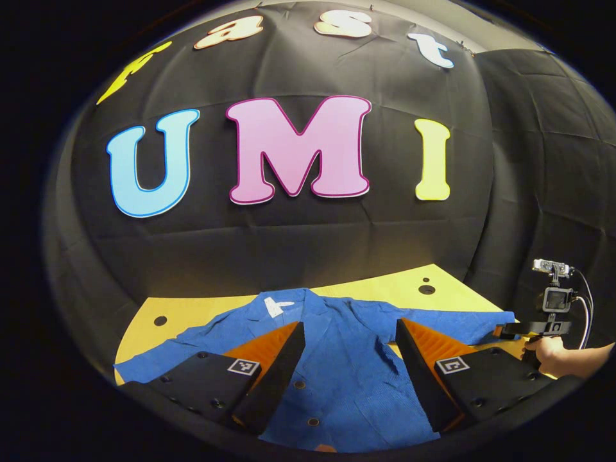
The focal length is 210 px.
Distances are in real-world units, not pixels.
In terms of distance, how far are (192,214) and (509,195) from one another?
1.06 metres

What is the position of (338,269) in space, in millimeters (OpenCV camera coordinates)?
(86, 128, 581)

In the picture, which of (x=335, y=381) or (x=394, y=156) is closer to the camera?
(x=335, y=381)

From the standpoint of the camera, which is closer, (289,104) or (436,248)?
(289,104)

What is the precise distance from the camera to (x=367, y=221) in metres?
0.53

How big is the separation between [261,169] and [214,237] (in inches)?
9.03

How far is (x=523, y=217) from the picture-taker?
17.61 inches

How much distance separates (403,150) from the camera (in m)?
0.46

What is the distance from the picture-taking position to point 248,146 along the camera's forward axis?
0.43m

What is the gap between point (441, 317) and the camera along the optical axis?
37.3 cm

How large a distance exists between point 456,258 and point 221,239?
814 millimetres

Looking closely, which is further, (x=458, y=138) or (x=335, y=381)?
(x=458, y=138)

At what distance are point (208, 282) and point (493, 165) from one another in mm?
1105

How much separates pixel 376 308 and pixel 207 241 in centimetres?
48.1

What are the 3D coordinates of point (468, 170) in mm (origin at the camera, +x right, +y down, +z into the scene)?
(516, -239, 499)

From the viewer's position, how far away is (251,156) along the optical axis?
440mm

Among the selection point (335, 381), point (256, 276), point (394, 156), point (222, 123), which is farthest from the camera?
point (256, 276)

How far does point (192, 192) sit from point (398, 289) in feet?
2.10

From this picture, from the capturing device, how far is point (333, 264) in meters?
0.57

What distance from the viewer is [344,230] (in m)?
0.53

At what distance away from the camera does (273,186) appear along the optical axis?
0.47 m

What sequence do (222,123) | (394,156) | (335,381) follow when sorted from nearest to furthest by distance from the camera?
1. (335,381)
2. (222,123)
3. (394,156)

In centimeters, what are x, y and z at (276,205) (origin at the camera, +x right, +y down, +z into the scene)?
(-7.9, -6.9, 49.4)
